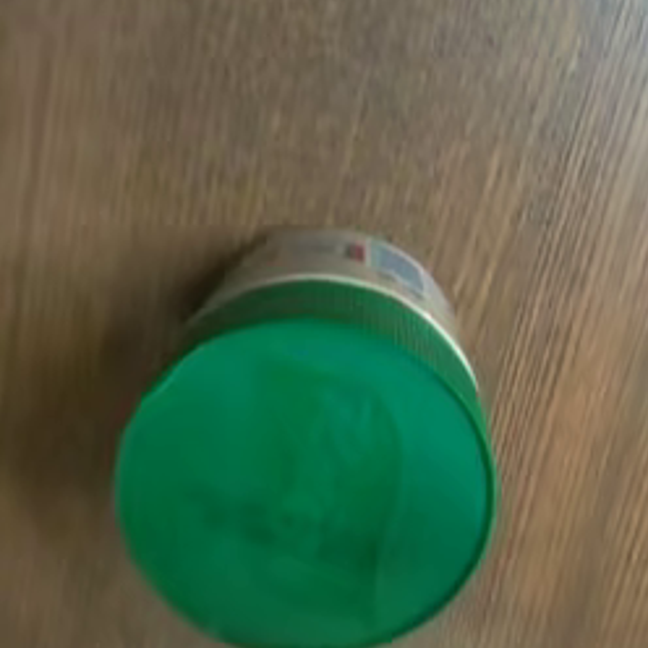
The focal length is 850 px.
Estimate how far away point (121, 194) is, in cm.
20.8
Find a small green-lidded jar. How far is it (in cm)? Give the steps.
Position in the image: (304, 476)
Endpoints: (178, 364), (483, 552)
Size in pixels = √((483 - 178)² + (552 - 364)²) = 358 px
Physical size ≈ 6.2 cm
Depth = focal length × physical size / size in pixels = 850 × 6.2 / 358 = 14.7 cm
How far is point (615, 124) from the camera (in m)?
0.210
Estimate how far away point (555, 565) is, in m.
0.250
